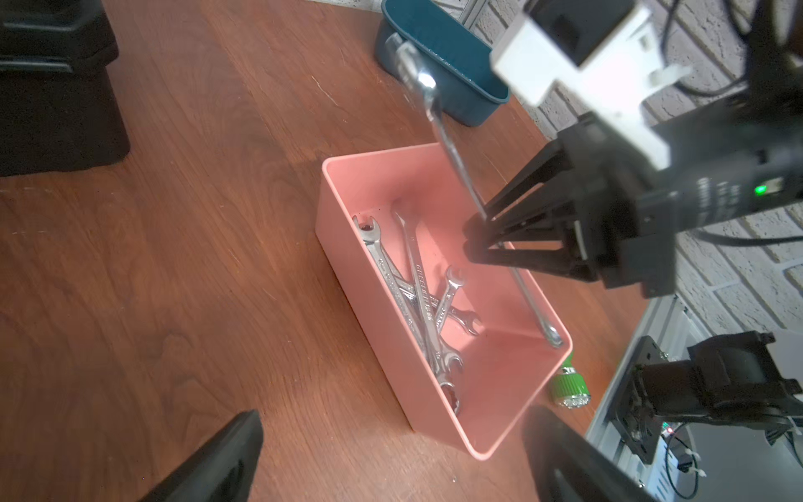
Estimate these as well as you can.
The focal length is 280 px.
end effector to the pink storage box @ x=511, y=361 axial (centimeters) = 14.5
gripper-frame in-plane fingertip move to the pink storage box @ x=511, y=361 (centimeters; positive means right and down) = +11.6, +13.1
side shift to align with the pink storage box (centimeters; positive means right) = +11.6
